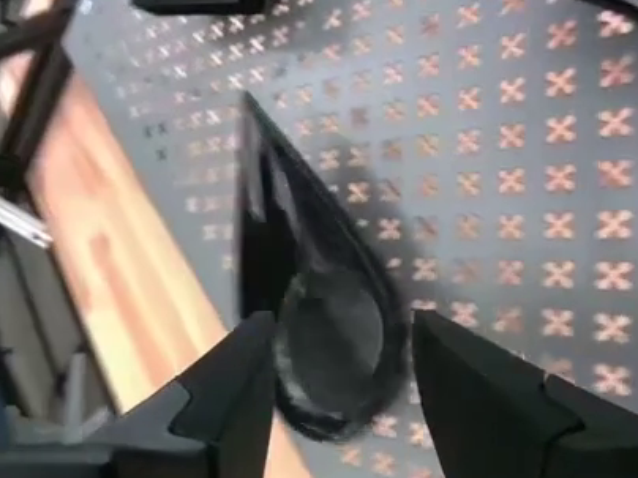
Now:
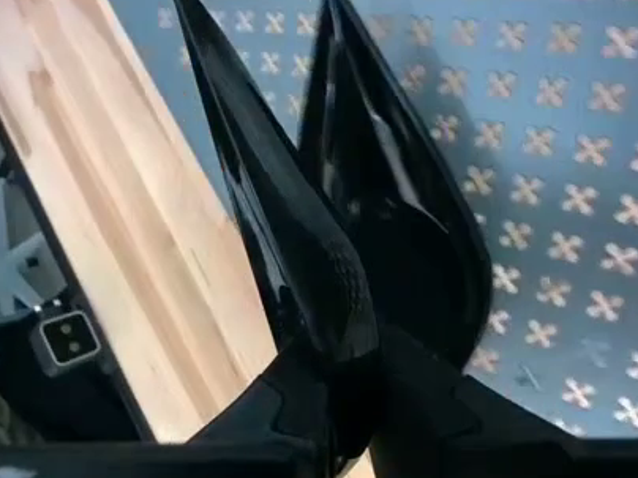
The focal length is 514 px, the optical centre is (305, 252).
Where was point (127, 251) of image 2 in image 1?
hidden
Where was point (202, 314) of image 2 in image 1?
hidden
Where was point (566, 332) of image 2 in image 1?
hidden
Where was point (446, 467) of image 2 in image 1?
on the gripper
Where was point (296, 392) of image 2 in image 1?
on the gripper
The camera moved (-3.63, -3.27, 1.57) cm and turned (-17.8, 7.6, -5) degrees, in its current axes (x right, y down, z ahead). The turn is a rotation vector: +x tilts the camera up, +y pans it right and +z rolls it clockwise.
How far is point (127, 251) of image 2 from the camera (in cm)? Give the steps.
Same point in image 1: hidden, so can't triangulate
Depth ≈ 44.4 cm
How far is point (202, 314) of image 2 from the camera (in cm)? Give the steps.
Same point in image 1: hidden, so can't triangulate
Depth ≈ 40.6 cm
